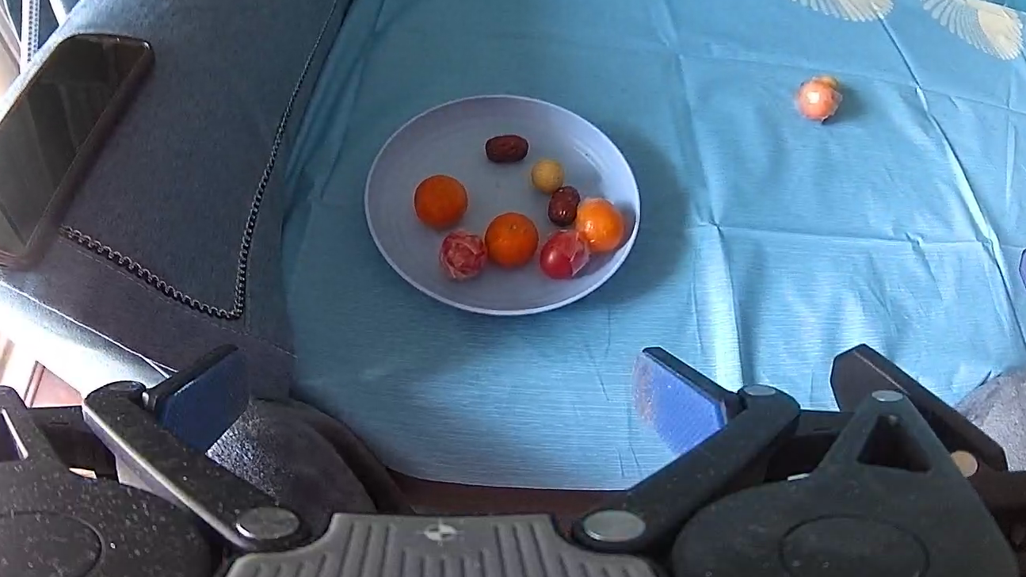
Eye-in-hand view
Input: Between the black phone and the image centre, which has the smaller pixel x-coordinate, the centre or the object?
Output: the object
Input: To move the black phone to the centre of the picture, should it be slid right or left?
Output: right
